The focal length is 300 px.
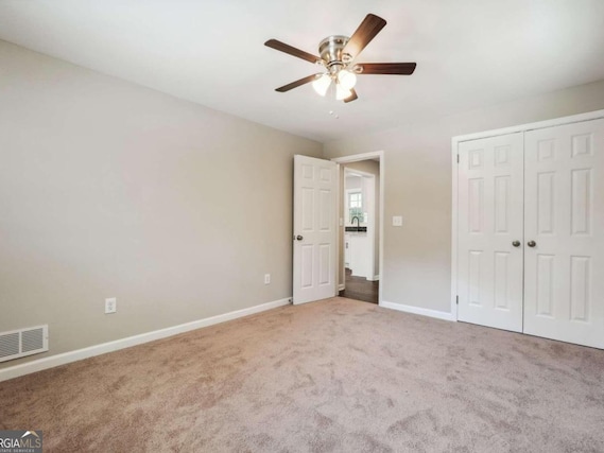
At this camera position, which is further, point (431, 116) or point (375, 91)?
point (431, 116)

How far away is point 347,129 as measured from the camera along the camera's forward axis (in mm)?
3947

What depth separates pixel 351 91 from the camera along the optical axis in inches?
85.2

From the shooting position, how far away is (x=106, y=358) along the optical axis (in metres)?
2.45

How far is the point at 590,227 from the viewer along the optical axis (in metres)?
2.49

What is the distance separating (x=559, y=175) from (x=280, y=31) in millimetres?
2707

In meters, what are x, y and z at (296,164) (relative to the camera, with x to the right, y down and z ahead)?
(-0.06, -0.82, 3.98)

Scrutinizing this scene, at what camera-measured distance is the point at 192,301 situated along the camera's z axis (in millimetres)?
3105

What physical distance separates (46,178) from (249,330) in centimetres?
209

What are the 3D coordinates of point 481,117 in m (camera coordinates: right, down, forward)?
(1.91, -1.16, 3.10)

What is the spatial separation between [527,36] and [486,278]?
219 centimetres

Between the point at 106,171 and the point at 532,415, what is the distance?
3.42m

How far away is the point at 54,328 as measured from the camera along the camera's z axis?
233cm

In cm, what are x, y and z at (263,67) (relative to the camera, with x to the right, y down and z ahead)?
(-30, -126, 238)

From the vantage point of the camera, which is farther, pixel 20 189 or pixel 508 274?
pixel 508 274

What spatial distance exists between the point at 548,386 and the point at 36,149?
12.9 ft

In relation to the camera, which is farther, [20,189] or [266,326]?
[266,326]

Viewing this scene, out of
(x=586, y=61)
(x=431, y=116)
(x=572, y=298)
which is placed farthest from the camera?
(x=431, y=116)

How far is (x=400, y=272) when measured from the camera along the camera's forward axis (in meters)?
3.71

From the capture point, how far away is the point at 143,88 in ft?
9.09

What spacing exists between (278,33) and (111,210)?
193 cm

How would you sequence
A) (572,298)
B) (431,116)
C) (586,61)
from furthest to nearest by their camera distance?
(431,116) → (572,298) → (586,61)

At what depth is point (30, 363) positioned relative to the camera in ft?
7.28
